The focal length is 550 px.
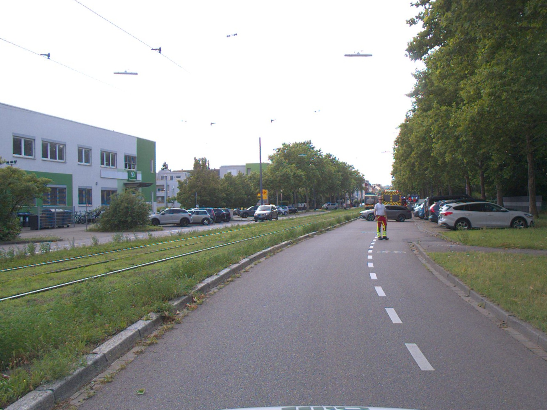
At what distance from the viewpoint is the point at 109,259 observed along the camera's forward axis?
16.8 meters

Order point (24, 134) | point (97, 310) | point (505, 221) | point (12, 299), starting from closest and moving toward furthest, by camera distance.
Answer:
point (97, 310) → point (12, 299) → point (505, 221) → point (24, 134)

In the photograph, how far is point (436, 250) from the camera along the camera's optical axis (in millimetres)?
15807

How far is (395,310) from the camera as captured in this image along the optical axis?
25.4 feet

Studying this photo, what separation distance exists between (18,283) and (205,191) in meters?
65.5

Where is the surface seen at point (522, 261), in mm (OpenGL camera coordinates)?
(5301, -1159, -11562)

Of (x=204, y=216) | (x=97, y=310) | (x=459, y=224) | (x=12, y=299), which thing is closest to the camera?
(x=97, y=310)

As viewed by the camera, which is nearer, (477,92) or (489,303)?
(489,303)

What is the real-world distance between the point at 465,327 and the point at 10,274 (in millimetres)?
10903

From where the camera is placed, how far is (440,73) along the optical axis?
47.5 feet

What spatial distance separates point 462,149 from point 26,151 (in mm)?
37165

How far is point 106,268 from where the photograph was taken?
14161 millimetres

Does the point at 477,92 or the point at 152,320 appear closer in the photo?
the point at 152,320

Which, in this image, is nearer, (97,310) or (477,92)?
(97,310)

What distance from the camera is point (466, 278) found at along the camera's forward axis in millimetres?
9764

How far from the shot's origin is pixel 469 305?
8003mm

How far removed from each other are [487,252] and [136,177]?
5491 centimetres

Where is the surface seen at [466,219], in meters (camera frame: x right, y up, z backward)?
(9.73, -0.68, -27.45)

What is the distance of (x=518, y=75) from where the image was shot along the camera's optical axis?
25752 mm

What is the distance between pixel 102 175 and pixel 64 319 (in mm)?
53187

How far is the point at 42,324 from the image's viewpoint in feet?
17.9

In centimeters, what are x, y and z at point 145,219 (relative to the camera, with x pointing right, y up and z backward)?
(-944, -103, -4111)

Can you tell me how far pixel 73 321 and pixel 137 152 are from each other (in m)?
60.8
